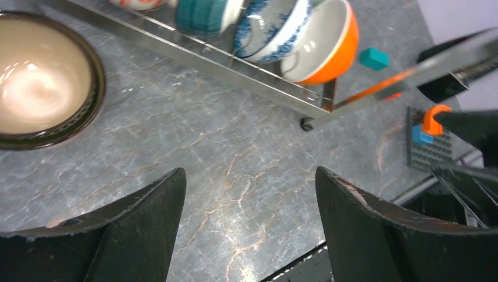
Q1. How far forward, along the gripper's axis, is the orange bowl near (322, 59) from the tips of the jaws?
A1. Close to 180 millimeters.

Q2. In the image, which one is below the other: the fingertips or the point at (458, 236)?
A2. The point at (458, 236) appears below the fingertips in the image.

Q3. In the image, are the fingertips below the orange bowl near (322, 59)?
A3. Yes.

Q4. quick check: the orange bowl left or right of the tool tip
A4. Looks like right.

